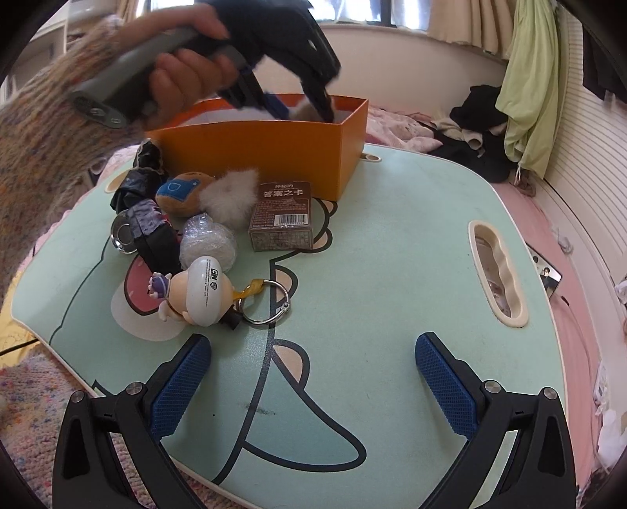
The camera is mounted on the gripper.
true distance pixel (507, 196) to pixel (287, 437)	95.8 cm
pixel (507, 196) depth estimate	63.8 cm
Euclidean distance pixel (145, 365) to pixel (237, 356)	5.7 cm
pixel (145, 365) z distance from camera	10.3 cm
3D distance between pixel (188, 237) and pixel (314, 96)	16.4 cm
